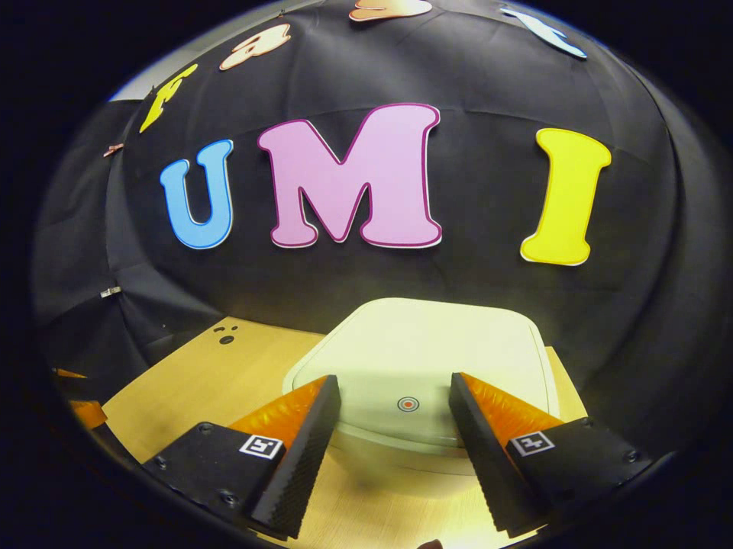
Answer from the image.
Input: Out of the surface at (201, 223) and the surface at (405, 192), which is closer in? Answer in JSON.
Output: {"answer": "surface at (405, 192)"}
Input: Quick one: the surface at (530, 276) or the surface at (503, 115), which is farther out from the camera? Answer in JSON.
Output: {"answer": "surface at (530, 276)"}
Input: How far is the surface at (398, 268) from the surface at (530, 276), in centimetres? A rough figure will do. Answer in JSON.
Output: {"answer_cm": 25}
